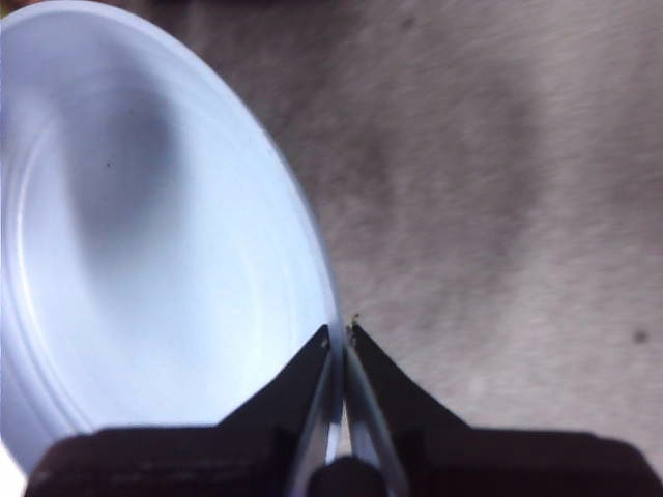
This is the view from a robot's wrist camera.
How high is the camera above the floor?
215 mm
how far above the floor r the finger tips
107 mm
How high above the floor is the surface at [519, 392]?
0 mm
